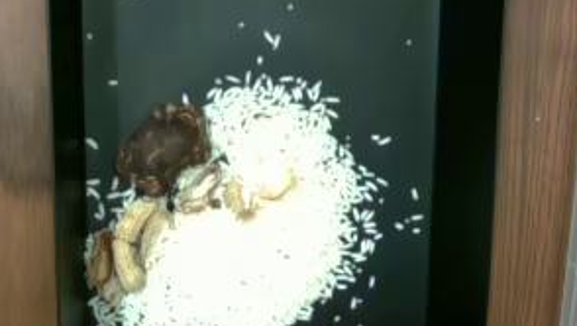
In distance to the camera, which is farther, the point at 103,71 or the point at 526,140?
the point at 526,140

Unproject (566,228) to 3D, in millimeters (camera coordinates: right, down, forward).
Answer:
(145, 35, 343)

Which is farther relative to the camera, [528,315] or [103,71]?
[528,315]

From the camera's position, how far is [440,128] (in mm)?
323

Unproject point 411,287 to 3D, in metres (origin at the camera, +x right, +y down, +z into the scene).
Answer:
(0.062, 0.063, 0.323)

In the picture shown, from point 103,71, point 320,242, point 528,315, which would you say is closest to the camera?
point 103,71

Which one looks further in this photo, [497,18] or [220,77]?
[497,18]

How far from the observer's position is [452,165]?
32.4cm

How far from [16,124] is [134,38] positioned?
6.5cm

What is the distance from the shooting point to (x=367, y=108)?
12.34 inches

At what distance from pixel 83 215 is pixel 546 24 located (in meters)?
0.244

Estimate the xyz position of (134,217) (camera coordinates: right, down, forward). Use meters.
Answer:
(-0.070, 0.025, 0.284)

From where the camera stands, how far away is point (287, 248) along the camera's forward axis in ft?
1.000

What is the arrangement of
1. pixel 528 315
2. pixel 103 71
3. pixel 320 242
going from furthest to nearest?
pixel 528 315, pixel 320 242, pixel 103 71

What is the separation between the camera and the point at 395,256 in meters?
0.320

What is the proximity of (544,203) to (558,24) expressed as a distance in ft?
0.295

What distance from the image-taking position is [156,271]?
28.9cm

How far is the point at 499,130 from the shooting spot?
330 millimetres

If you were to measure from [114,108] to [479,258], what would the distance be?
0.195 meters

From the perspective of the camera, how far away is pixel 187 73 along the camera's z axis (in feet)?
0.959

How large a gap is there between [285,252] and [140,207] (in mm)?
72

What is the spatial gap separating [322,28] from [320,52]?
0.011 m

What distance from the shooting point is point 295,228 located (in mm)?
306
